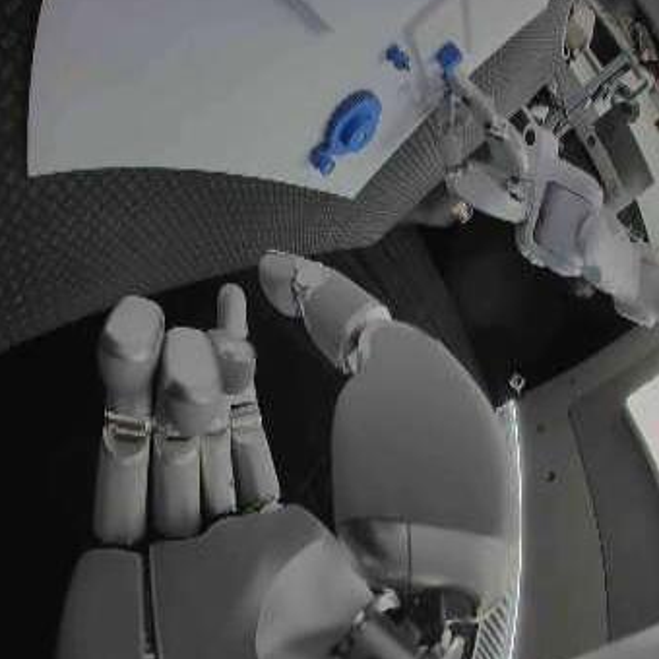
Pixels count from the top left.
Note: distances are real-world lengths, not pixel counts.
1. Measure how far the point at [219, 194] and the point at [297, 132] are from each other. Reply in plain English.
Measured point to point, the point at [219, 194] and the point at [297, 132] are 8.0 cm apart.
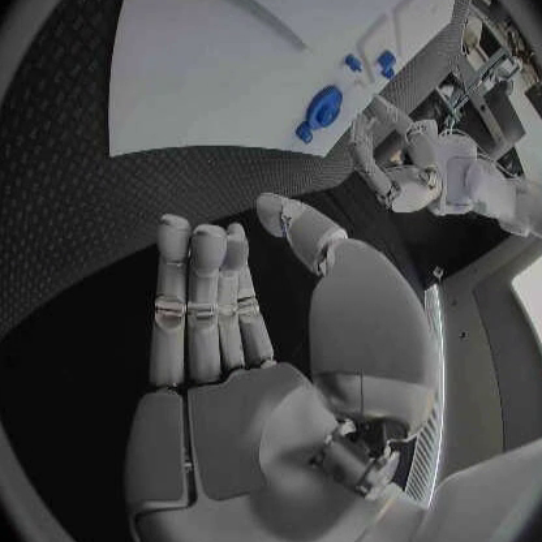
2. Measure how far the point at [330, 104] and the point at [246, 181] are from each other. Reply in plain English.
Measured point to point, the point at [330, 104] and the point at [246, 181] are 15.7 cm apart.
